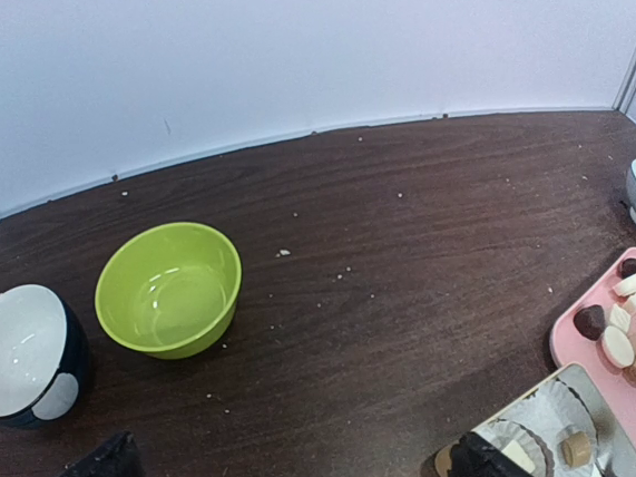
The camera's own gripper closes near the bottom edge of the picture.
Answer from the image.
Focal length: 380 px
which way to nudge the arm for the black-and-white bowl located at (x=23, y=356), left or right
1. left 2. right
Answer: 1. left
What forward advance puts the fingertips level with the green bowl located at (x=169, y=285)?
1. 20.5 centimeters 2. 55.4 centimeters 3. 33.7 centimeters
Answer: 1. 20.5 centimeters
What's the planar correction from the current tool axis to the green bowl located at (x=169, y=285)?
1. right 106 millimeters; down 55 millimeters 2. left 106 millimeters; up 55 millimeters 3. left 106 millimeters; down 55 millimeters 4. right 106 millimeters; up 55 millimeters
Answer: 3. left 106 millimeters; down 55 millimeters
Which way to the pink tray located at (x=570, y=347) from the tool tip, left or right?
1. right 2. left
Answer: 1. right
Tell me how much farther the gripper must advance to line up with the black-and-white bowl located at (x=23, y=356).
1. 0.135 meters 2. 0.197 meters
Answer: 1. 0.135 meters
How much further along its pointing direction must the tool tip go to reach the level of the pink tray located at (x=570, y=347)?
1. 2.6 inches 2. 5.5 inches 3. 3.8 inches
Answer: 2. 5.5 inches
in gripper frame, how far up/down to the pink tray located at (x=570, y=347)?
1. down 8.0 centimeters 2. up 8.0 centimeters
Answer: 1. down 8.0 centimeters
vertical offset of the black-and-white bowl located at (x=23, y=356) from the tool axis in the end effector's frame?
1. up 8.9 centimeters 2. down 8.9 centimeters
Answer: 2. down 8.9 centimeters
